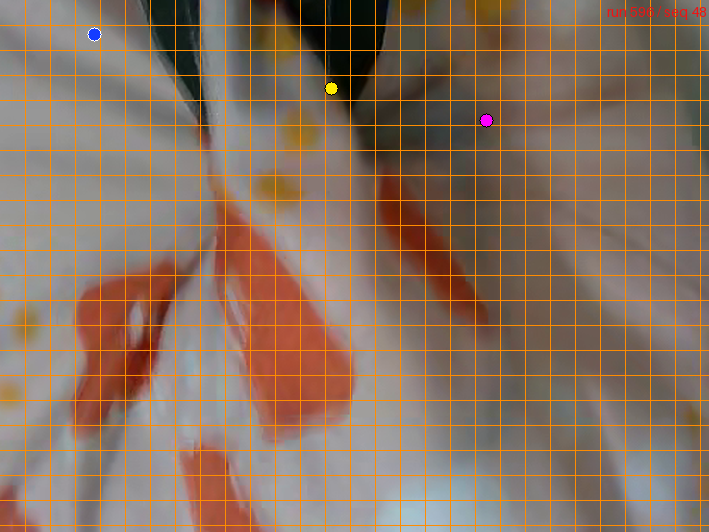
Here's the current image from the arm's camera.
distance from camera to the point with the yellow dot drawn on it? 7.1 cm
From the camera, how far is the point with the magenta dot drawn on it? 10.0 cm
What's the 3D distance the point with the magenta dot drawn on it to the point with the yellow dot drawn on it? 3.9 cm
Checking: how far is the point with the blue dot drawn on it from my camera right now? 8.7 cm
